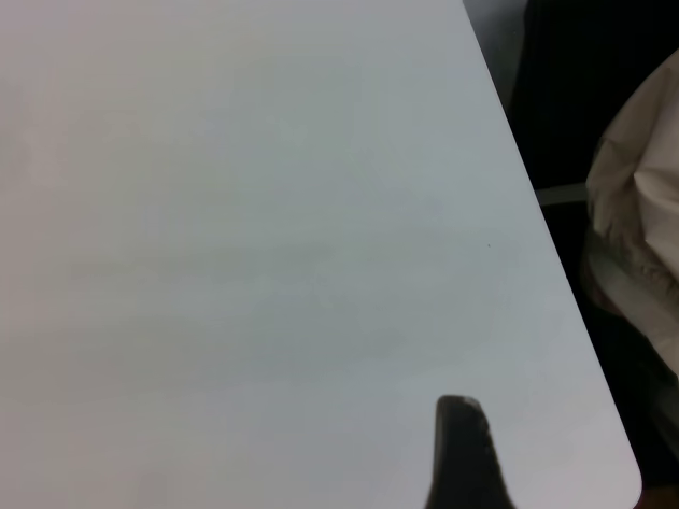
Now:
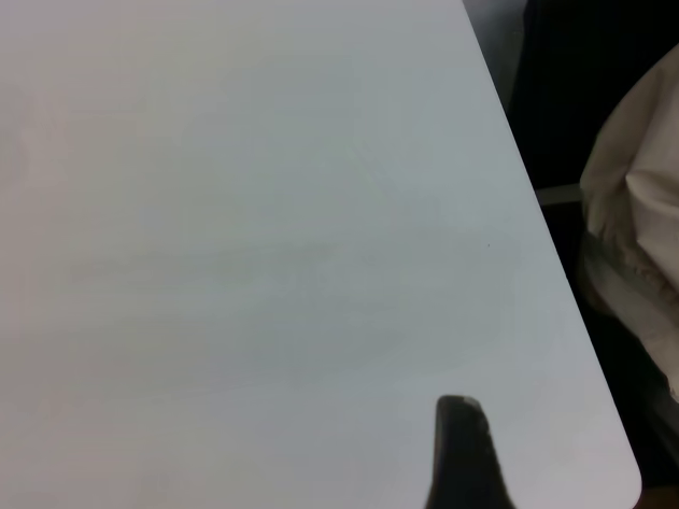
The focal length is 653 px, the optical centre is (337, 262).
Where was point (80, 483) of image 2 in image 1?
[82, 481]
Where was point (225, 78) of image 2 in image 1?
[228, 78]
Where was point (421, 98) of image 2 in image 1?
[423, 98]
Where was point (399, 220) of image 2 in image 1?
[400, 219]
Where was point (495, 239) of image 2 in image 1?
[496, 239]
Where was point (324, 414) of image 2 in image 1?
[323, 414]
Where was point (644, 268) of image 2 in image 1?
[649, 267]
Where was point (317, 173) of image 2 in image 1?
[319, 173]
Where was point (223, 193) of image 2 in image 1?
[225, 193]
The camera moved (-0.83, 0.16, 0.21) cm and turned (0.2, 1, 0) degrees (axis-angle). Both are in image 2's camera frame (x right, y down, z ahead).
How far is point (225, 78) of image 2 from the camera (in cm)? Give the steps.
Same point in image 1: (228, 78)
Lens distortion: small
With the camera's turn undone = (228, 78) rotated by (-0.2, -1, 0) degrees = (216, 80)
Shift in x = 216 - 225 = -9 px, too small to triangulate
Depth: about 62.4 cm
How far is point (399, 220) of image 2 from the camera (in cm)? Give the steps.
Same point in image 1: (400, 219)
Lens distortion: small
With the camera's turn undone = (400, 219) rotated by (-0.2, -1, 0) degrees = (389, 221)
Shift in x = 389 - 399 = -10 px
Pixels from centre = 389 - 337 = 52 px
Depth = (focal length * move right - pixels from centre * move ahead) / shift = (653 * (-0.83) - 52 * 0.21) / (-10) = (-541.99 - 10.92) / (-10) = -552.91 / (-10) = 55.3 cm
